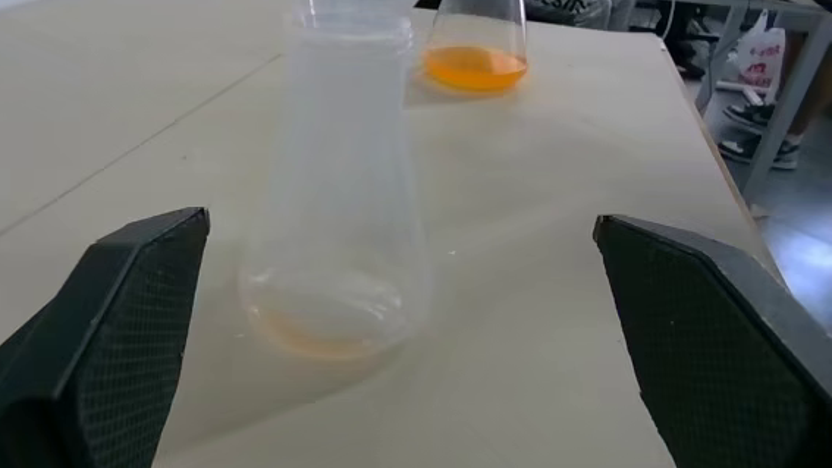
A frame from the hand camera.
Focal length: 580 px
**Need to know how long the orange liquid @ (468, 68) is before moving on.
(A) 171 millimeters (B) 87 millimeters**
B

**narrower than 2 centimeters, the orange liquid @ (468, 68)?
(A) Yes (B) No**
B

